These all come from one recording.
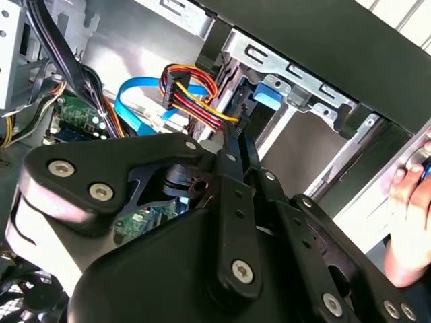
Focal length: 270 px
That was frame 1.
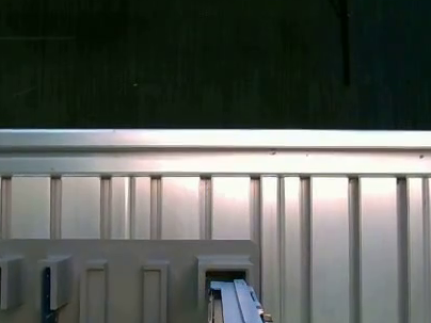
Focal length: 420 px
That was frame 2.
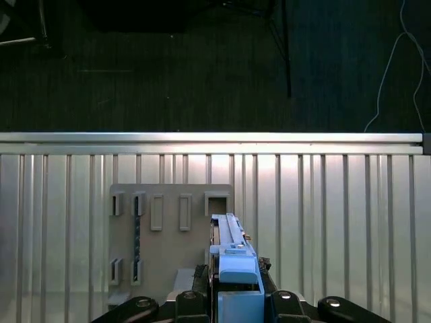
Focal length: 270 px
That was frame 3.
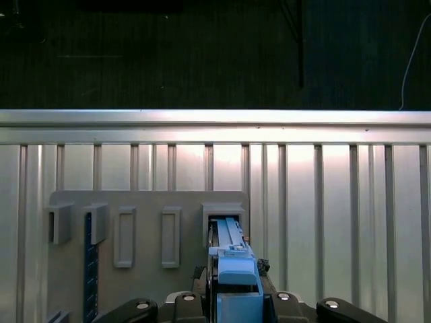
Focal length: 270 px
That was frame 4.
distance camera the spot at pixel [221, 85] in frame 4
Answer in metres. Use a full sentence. Measured from the camera, the spot at pixel [221, 85] in frame 4 is 1.104 m away.
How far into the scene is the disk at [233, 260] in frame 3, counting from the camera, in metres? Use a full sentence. In camera coordinates, the disk at [233, 260] in frame 3 has a depth of 0.135 m.
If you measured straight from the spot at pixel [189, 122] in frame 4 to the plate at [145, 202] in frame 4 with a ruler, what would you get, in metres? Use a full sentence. The spot at pixel [189, 122] in frame 4 and the plate at [145, 202] in frame 4 sit about 0.096 m from each other.
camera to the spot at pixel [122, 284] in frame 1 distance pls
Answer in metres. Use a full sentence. The picture puts the spot at pixel [122, 284] in frame 1 at a depth of 0.057 m.
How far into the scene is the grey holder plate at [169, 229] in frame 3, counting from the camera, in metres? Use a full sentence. Relative to the camera, the grey holder plate at [169, 229] in frame 3 sits at a depth of 0.441 m.
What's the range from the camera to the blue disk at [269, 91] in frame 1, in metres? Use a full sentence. The distance from the camera to the blue disk at [269, 91] in frame 1 is 0.156 m.
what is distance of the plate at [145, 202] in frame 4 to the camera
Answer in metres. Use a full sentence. The distance between the camera and the plate at [145, 202] in frame 4 comes out to 0.273 m.
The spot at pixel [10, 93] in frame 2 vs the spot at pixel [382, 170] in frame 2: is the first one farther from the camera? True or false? True
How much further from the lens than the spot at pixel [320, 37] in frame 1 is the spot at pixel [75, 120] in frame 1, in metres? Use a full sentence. The depth offset of the spot at pixel [75, 120] in frame 1 relative to the spot at pixel [320, 37] in frame 1 is 0.187 m.
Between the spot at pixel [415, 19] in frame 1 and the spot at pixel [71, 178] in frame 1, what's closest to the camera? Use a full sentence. When the spot at pixel [415, 19] in frame 1 and the spot at pixel [71, 178] in frame 1 are compared by distance to the camera, the closer is the spot at pixel [71, 178] in frame 1.
